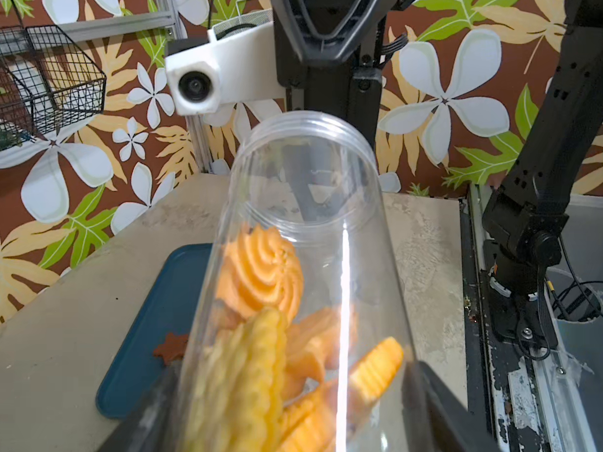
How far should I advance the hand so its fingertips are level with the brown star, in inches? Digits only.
10.1
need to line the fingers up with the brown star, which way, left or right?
left
